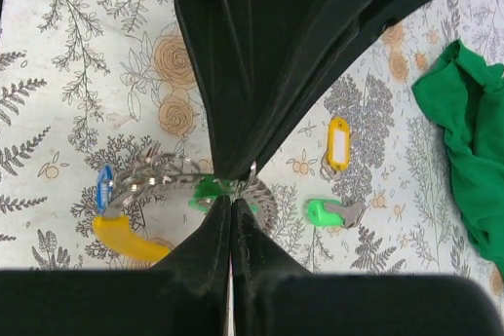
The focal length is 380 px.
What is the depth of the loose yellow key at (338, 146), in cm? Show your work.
Actual span ≈ 4.8 cm
Opposite edges: (338, 117), (338, 170)
Span in the image = 170 - 117 = 53 px
Distance = focal length · actual span / span in the image = 380 · 4.8 / 53 = 34.4 cm
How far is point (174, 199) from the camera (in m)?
0.265
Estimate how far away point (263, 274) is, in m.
0.077
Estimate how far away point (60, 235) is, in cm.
23.0
